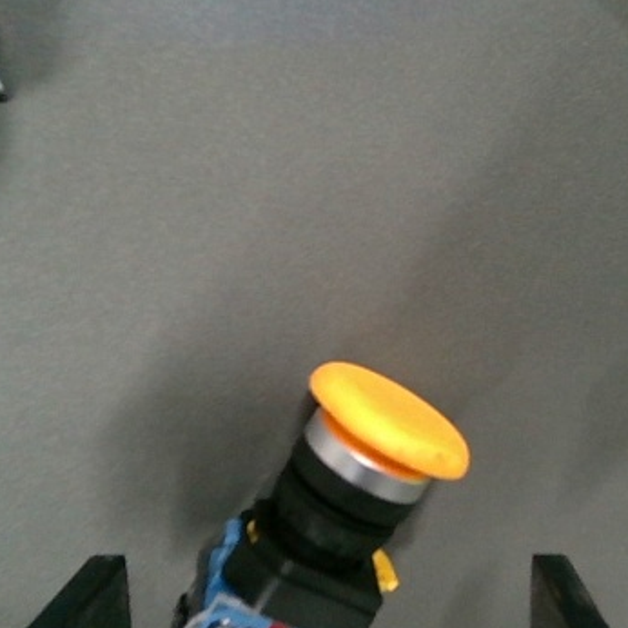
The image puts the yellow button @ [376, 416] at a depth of 5.6in.
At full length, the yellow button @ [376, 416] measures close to 1.5in.
